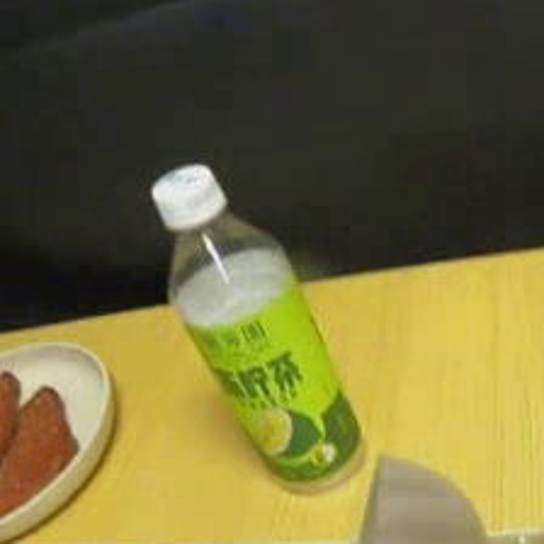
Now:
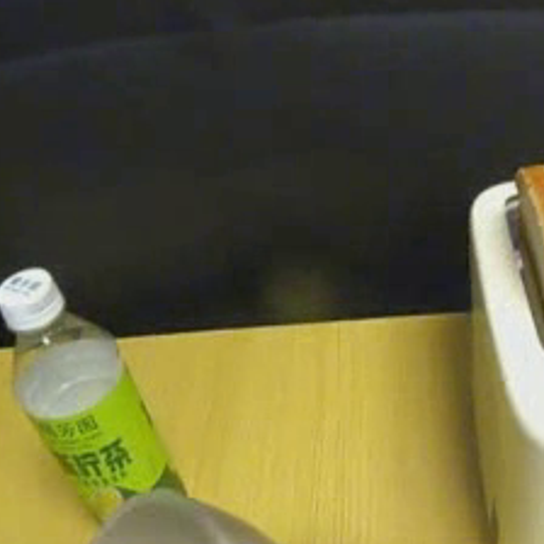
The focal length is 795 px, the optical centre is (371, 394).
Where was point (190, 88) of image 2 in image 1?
[337, 23]
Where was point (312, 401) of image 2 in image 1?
[492, 338]
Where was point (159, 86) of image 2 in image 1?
[304, 23]
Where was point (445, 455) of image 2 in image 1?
out of view
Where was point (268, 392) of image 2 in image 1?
[444, 331]
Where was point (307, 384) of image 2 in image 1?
[485, 322]
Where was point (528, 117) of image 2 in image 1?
out of view
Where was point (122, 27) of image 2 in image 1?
out of view
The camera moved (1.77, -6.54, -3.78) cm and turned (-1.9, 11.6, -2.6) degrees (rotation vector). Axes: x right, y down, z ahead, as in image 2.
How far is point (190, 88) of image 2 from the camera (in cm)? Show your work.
Same point in image 1: (337, 23)
Lens distortion: too large to triangulate
Estimated depth ≈ 49.3 cm
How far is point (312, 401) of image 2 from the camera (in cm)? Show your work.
Same point in image 1: (492, 338)
Lens distortion: too large to triangulate
Estimated depth ≈ 56.2 cm
